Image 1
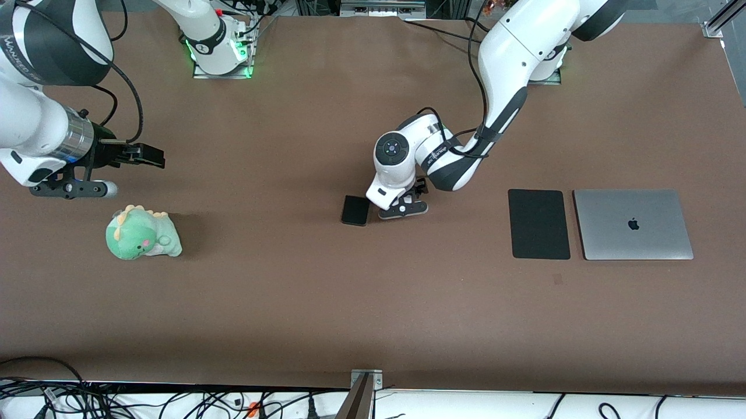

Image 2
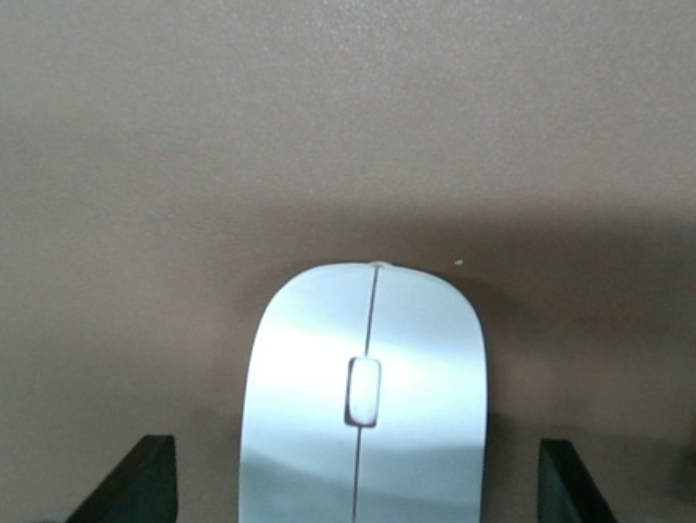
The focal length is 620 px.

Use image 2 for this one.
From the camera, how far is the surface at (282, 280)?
16.4 cm
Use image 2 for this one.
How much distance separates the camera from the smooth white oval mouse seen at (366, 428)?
14.7 cm
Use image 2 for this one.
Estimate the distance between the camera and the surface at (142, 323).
17.4 cm
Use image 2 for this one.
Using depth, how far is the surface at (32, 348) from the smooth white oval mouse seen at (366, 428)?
10.0 cm
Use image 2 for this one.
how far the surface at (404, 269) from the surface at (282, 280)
3.3 cm
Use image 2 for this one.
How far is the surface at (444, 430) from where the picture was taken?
14.6 cm
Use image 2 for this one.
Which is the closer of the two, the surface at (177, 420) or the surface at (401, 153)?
the surface at (401, 153)
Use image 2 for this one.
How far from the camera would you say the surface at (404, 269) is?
15.3 cm
